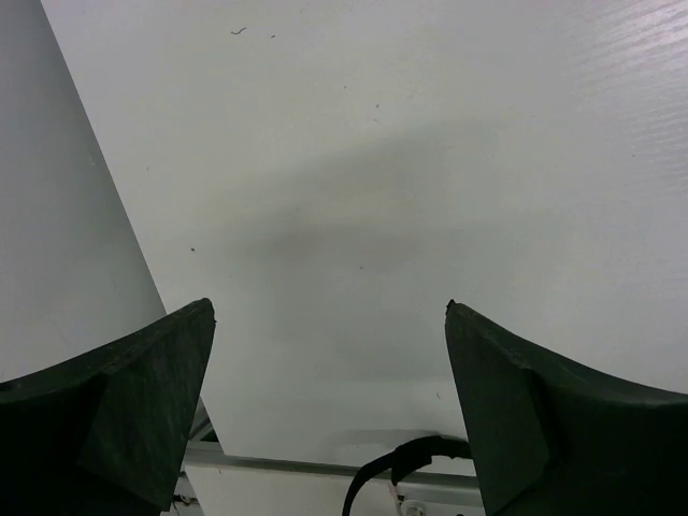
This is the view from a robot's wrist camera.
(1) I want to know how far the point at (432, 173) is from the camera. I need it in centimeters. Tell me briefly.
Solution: About 20.7 cm.
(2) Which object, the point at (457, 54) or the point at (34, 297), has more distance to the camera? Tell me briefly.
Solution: The point at (34, 297).
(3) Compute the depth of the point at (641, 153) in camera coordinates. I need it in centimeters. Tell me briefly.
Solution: 17.0 cm, roughly.
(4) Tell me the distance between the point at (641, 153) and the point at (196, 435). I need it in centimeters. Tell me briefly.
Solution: Looks like 38.8 cm.
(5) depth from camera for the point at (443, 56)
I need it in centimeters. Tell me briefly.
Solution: Estimated at 18.8 cm.
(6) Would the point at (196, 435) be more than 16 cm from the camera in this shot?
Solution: yes
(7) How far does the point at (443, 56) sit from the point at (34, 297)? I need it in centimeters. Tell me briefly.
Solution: Approximately 34.7 cm.
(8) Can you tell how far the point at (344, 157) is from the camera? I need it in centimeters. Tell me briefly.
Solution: It's about 22.2 cm away.
